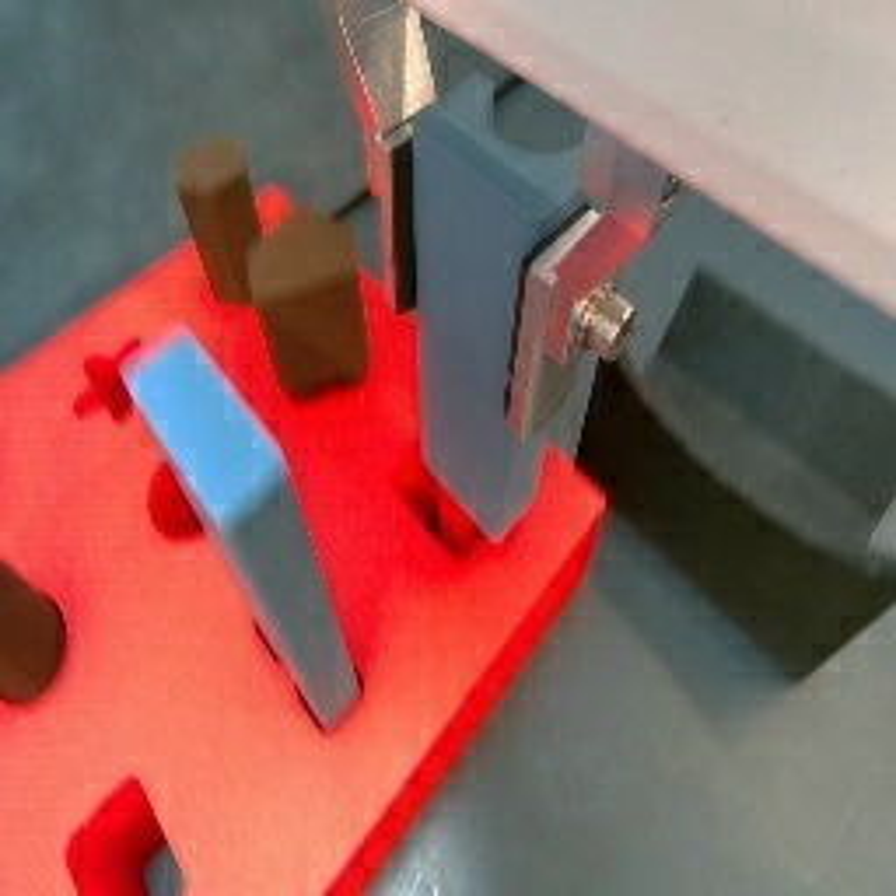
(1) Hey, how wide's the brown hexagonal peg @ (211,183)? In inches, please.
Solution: 1.1 inches
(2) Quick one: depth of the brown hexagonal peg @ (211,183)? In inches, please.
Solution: 9.0 inches
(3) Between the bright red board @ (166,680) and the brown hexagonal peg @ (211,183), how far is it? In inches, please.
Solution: 5.9 inches
